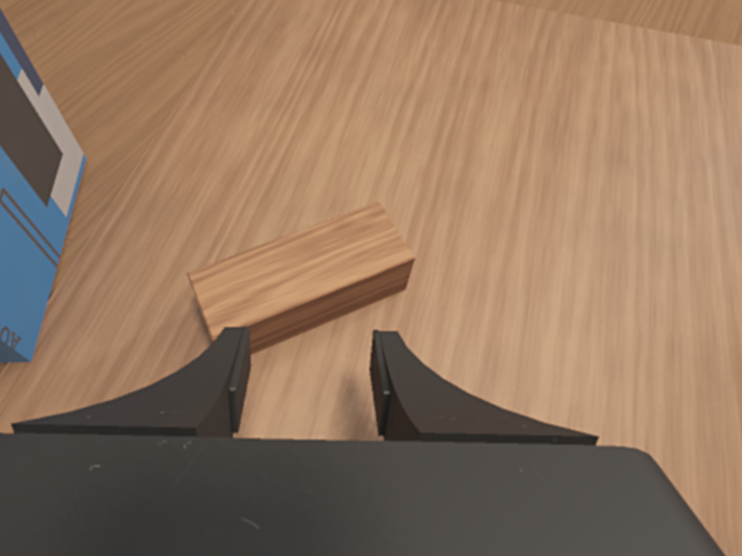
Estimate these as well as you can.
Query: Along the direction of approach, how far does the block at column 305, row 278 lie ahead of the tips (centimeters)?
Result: Around 4.2 cm to go.
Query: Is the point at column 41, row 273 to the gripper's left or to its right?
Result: Left!
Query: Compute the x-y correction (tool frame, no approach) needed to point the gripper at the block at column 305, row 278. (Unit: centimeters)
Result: Go 0.3 cm to the left and 0.0 cm up.
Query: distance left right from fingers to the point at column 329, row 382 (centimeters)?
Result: Should be 0.6 cm to the right.
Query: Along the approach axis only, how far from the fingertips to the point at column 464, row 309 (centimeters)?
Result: Roughly 5.6 cm.
